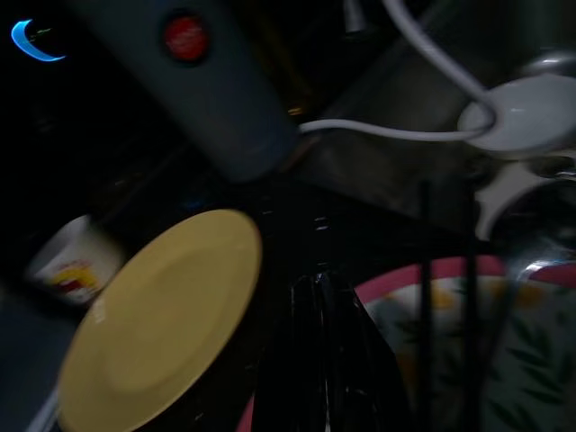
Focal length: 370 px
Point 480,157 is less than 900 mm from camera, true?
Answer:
yes
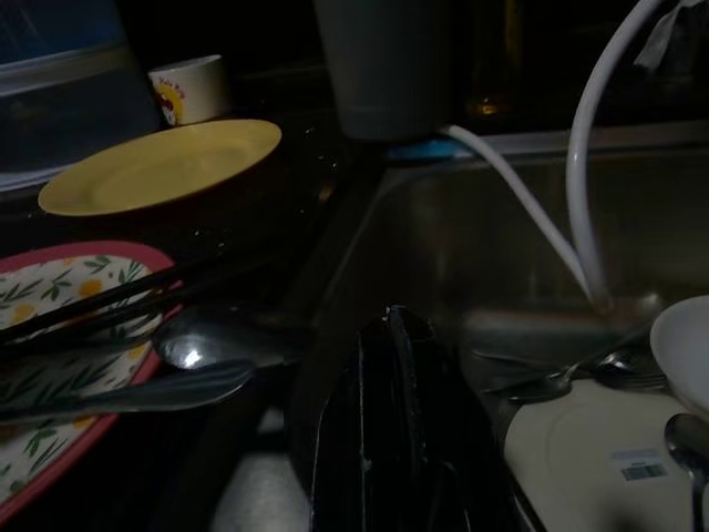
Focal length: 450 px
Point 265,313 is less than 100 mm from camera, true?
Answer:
no
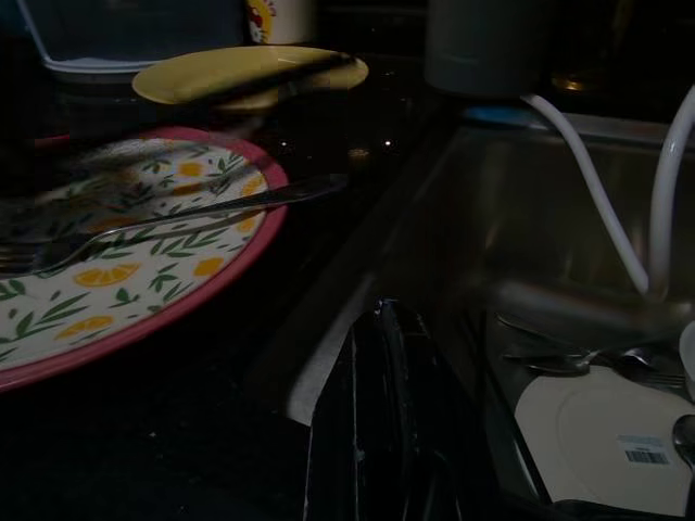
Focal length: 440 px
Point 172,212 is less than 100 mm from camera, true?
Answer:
no
